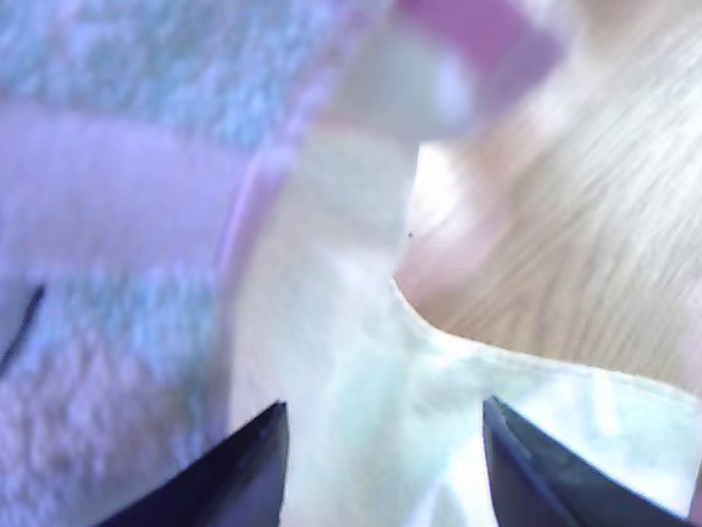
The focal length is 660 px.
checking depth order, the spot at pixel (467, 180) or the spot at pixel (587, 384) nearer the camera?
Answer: The spot at pixel (587, 384)
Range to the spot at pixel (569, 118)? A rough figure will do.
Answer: 340 millimetres
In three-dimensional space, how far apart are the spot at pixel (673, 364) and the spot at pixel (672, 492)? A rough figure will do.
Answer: 45 millimetres
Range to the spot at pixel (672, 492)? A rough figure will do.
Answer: 186 millimetres
